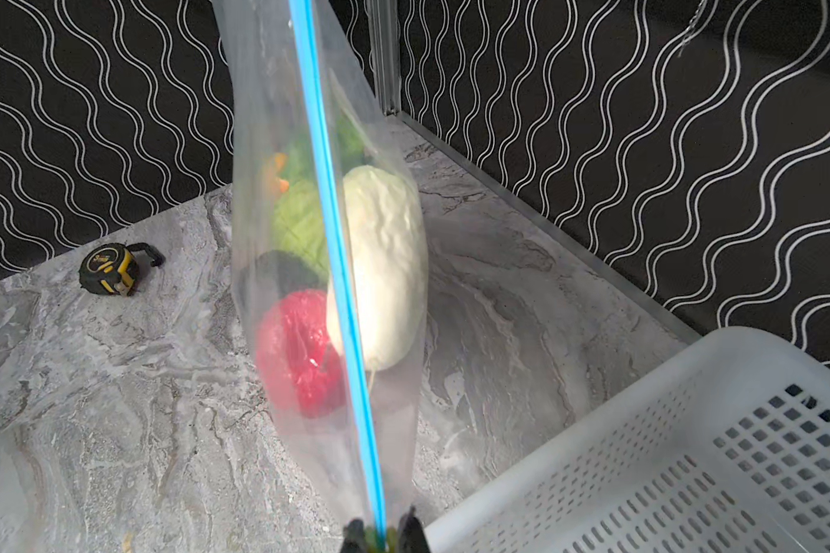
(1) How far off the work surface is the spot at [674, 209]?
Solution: Its height is 3 inches.
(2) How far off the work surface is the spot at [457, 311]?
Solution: Its height is 0 inches.
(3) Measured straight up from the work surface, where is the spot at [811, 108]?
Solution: It's 7 inches up.
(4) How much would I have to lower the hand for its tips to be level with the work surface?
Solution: I'd estimate 10 inches.
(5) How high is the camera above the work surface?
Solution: The camera is at 14 inches.
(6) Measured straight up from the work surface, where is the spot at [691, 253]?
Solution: Its height is 2 inches.
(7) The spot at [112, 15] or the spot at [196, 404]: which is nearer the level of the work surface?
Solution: The spot at [196, 404] is lower.
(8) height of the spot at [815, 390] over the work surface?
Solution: Its height is 4 inches.
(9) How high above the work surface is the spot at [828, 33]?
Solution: Its height is 9 inches.
